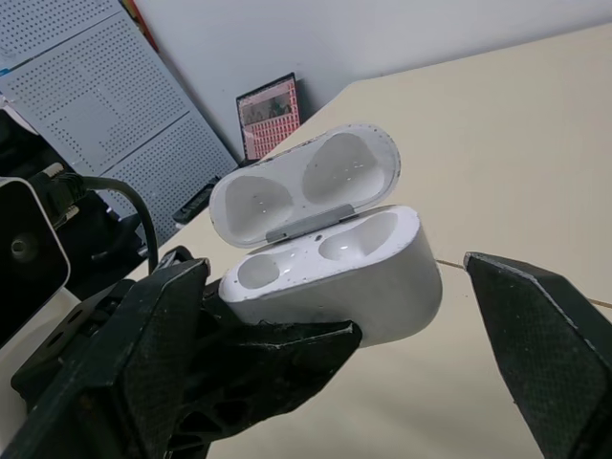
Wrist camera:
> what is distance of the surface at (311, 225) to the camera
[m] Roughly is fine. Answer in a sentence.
The camera is separated from the surface at (311, 225) by 0.10 m.
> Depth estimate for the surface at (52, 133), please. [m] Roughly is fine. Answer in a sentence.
Measured from the camera, the surface at (52, 133) is 1.08 m away.
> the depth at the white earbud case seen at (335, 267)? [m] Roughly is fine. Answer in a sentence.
Seen from the camera, the white earbud case seen at (335, 267) lies at a depth of 0.08 m.
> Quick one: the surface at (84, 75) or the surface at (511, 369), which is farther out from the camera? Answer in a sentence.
Of the surface at (511, 369) and the surface at (84, 75), the more remote from the camera is the surface at (84, 75).
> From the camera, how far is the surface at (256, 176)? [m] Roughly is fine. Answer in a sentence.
Relative to the camera, the surface at (256, 176) sits at a depth of 0.10 m.
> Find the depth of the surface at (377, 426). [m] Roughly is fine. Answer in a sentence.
The distance between the lens and the surface at (377, 426) is 0.21 m.
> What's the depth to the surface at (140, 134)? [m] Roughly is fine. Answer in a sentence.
The surface at (140, 134) is at a depth of 1.19 m.
